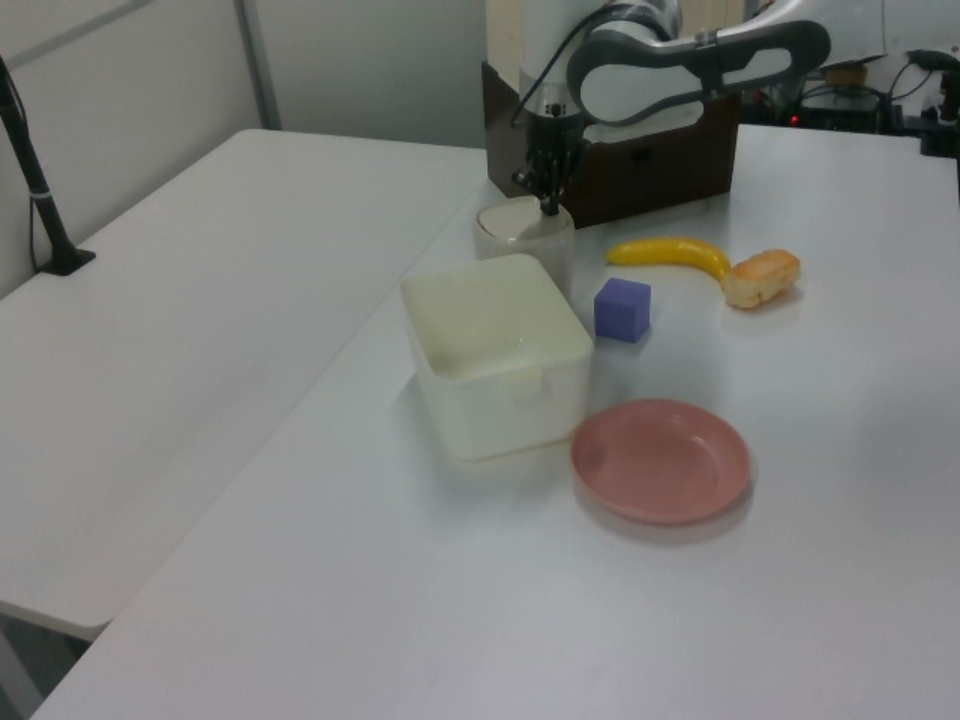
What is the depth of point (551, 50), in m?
1.03
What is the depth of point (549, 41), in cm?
102.2
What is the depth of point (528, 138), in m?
1.16
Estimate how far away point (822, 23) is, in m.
0.88
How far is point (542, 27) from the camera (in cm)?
101.4
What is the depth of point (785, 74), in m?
0.91
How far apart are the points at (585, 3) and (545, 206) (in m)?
0.31
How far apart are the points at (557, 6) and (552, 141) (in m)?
0.18
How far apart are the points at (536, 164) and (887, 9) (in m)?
0.44
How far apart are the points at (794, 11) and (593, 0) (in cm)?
21.9
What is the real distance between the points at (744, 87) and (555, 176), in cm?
32.0
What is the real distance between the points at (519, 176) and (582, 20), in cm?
22.6
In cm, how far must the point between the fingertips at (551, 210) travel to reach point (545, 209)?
1.7
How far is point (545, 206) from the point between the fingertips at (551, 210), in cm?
2.4
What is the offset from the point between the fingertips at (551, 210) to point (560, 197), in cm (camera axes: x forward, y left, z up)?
-2.5, -1.0, 1.4
